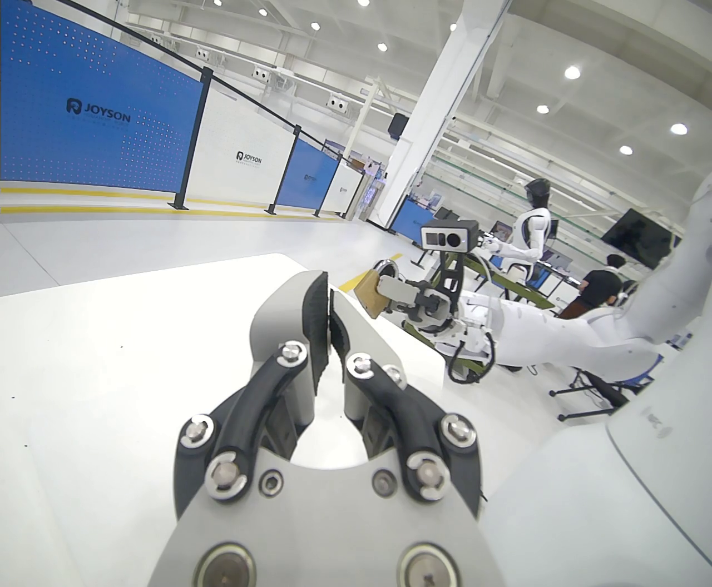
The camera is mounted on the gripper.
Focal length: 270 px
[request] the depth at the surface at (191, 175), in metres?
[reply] 2.34
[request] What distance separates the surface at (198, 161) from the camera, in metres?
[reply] 2.33
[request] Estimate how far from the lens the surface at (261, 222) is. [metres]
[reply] 2.98
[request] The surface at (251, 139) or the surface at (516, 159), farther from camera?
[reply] surface at (516, 159)
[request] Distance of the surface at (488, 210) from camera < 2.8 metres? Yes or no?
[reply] No.
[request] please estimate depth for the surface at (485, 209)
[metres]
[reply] 5.84
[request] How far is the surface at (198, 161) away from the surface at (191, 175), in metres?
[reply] 0.14
